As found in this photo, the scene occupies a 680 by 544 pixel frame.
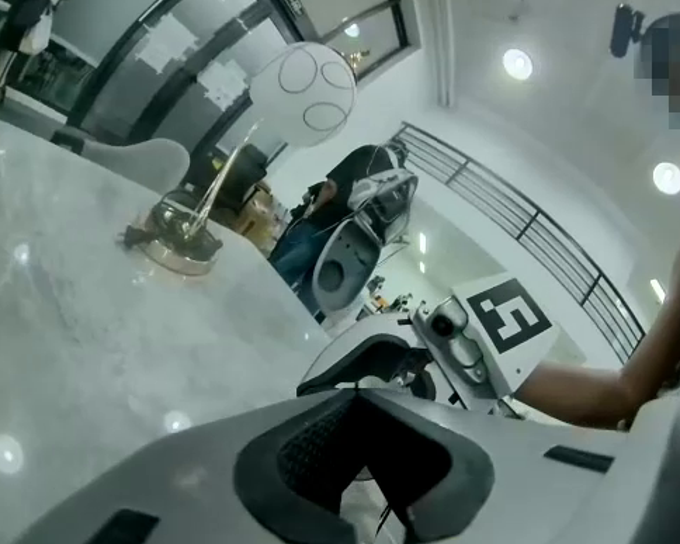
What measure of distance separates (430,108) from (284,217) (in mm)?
3817

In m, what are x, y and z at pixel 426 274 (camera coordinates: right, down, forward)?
(2.260, 0.058, 5.319)

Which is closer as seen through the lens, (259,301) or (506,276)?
(506,276)

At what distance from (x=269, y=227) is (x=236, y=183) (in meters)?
0.711

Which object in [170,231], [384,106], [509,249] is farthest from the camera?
[384,106]

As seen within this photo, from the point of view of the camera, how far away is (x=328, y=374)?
0.148 metres

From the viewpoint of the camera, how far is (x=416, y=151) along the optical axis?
11.641ft

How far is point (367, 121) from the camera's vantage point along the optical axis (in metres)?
3.259

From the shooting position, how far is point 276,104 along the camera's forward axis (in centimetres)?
19.5

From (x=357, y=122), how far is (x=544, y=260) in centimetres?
370.7

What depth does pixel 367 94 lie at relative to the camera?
9.401ft

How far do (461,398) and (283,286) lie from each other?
0.484 m

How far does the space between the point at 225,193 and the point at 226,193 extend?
0.058 ft

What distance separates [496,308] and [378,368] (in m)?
0.121

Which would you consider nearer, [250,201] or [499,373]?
[499,373]

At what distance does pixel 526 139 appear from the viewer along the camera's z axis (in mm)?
2873

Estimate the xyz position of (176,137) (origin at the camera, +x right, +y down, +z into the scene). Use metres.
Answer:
(-1.954, -1.628, 1.985)

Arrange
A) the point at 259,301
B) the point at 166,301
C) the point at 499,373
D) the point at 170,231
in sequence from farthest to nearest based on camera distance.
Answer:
the point at 259,301 > the point at 170,231 > the point at 166,301 > the point at 499,373

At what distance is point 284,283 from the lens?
56.5cm

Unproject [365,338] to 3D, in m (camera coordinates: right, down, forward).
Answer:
(0.021, 0.054, 0.168)

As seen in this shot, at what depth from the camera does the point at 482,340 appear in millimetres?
131

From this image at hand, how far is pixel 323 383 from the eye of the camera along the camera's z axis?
0.145m
